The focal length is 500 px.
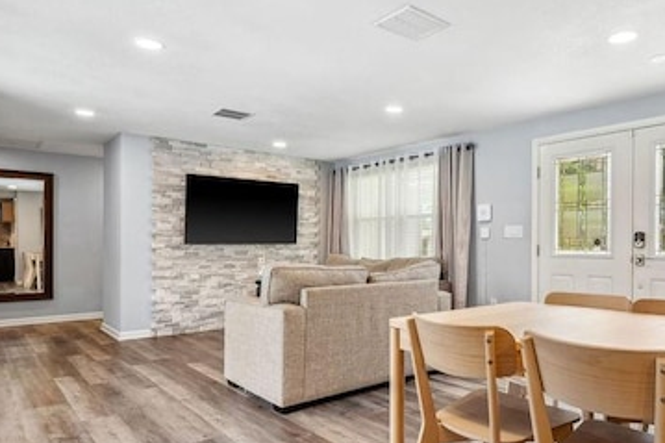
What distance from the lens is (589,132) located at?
4417mm

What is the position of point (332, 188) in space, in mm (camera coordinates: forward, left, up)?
(7845, -68, 491)

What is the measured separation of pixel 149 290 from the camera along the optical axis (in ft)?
20.9

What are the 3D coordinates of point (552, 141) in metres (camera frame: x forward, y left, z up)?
(4.76, -2.21, 0.79)

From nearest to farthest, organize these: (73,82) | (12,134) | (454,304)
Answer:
1. (73,82)
2. (454,304)
3. (12,134)

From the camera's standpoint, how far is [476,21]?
9.36ft

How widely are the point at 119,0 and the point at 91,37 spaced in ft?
2.11

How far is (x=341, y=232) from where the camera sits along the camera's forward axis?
297 inches

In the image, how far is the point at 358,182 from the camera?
7.40 meters

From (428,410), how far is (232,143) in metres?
5.57

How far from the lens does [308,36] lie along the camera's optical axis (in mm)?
3232

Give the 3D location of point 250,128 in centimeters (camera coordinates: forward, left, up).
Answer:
(592, 84, 101)

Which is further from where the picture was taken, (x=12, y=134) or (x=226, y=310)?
(x=12, y=134)

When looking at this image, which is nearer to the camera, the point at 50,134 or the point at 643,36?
the point at 643,36

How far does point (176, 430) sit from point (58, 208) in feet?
17.8

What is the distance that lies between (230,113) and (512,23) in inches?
124

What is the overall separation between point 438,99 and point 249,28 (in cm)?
187

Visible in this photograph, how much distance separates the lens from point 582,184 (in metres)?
4.51

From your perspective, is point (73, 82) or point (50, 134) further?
point (50, 134)

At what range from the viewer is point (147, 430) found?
311cm

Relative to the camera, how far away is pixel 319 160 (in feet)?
25.9

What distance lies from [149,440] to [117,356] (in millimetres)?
2483

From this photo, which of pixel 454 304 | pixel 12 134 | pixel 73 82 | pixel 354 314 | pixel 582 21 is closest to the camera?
pixel 582 21
